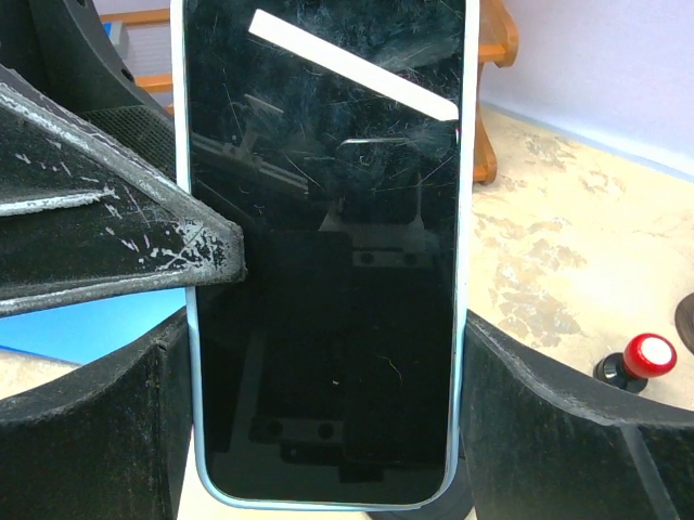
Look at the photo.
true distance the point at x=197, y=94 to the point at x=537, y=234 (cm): 50.4
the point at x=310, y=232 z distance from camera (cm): 11.6
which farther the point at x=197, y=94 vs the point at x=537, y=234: point at x=537, y=234
